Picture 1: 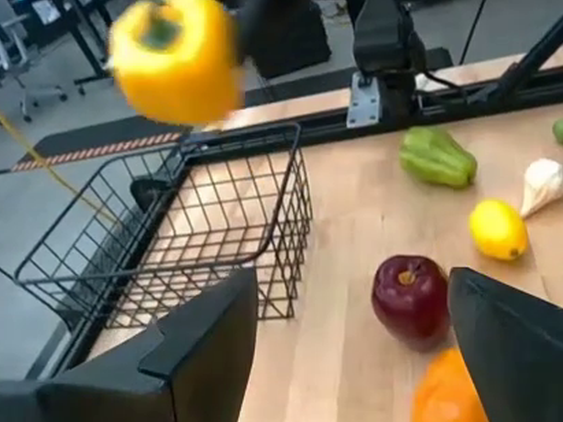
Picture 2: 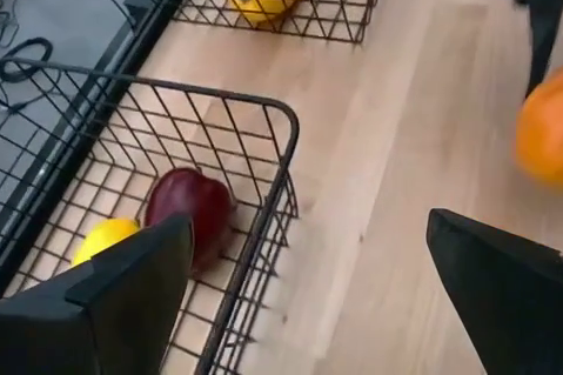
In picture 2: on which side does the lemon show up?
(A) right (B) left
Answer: (B)
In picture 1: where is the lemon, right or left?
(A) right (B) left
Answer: (A)
